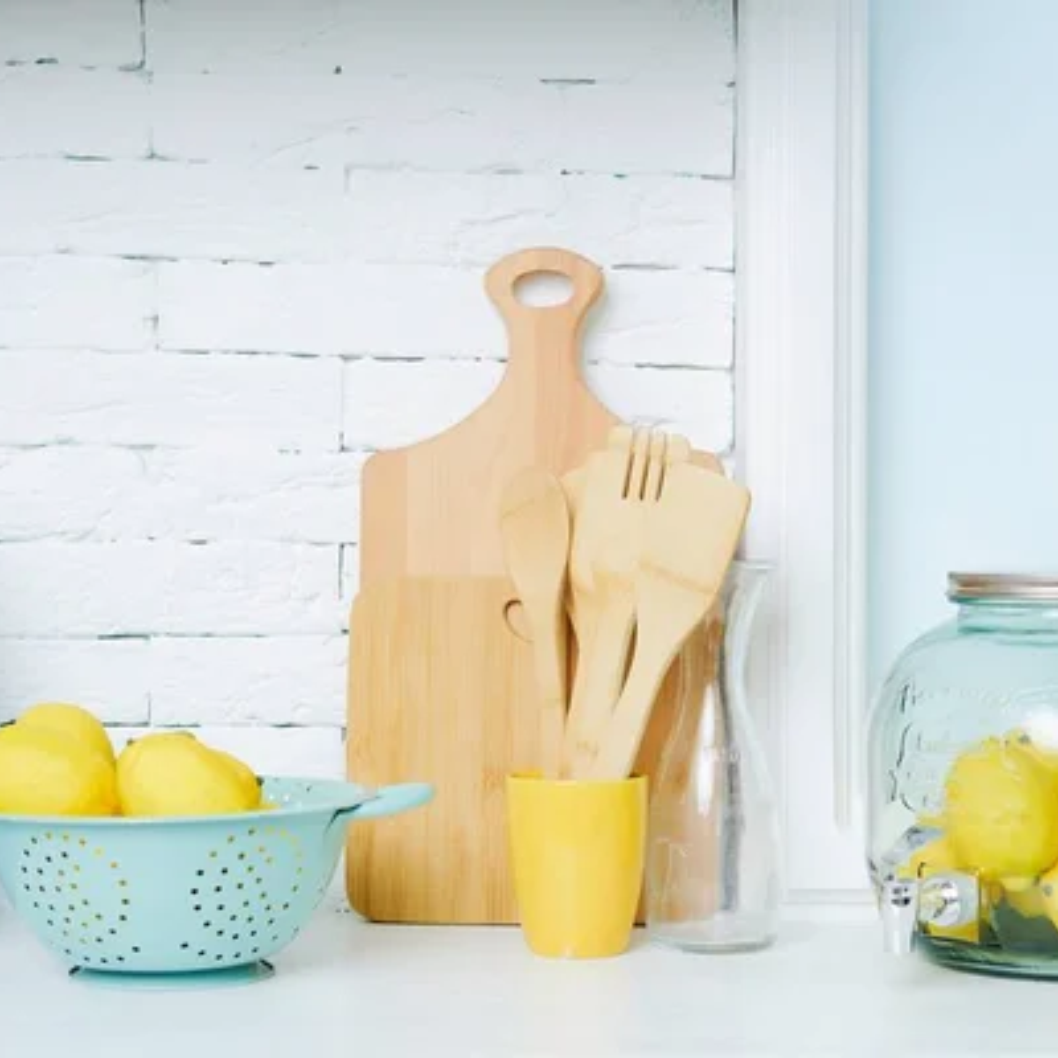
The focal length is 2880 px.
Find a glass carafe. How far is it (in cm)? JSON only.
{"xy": [718, 789], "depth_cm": 181.0}
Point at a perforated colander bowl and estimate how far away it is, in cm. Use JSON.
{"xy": [173, 879], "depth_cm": 163.5}
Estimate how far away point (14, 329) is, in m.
1.95
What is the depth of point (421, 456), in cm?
192.7
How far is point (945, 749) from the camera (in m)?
1.76
